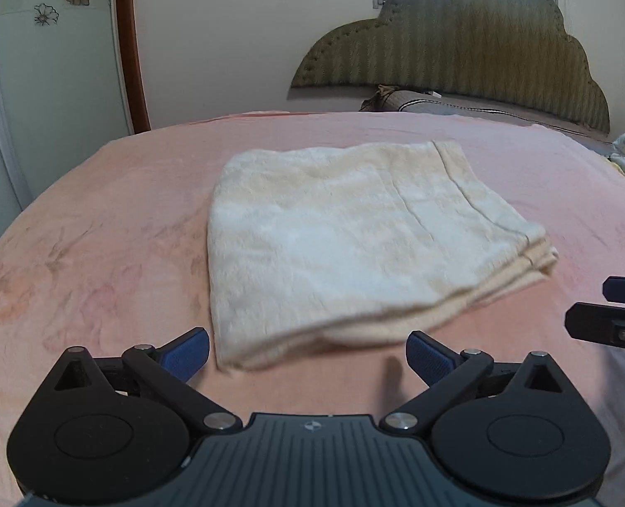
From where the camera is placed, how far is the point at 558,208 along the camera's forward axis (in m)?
0.305

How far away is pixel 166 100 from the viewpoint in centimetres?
129.7

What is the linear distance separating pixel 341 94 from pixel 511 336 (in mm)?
1403

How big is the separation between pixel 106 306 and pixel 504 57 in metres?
1.816

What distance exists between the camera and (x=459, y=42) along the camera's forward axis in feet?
3.651

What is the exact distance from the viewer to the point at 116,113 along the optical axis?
3.746 ft

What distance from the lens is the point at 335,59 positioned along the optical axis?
3.910 feet

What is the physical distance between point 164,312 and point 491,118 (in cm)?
117.3

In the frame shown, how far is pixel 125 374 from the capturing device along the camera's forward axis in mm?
85

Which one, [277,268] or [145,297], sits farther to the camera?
[145,297]

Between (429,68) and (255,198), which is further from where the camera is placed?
(429,68)

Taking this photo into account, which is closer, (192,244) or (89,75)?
(192,244)

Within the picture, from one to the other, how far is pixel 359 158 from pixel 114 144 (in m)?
0.516

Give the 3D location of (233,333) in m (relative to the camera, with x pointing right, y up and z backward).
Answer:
(-0.041, -0.041, -0.154)

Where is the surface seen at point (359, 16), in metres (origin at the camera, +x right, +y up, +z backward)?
(0.211, 1.079, -1.100)

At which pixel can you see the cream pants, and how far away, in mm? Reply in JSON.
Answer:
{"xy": [357, 246], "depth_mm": 214}

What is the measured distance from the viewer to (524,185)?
0.353 m

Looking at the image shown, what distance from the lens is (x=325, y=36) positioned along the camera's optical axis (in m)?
1.140

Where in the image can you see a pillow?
[461, 103]

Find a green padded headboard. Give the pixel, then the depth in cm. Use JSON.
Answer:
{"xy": [461, 47], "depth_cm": 112.7}
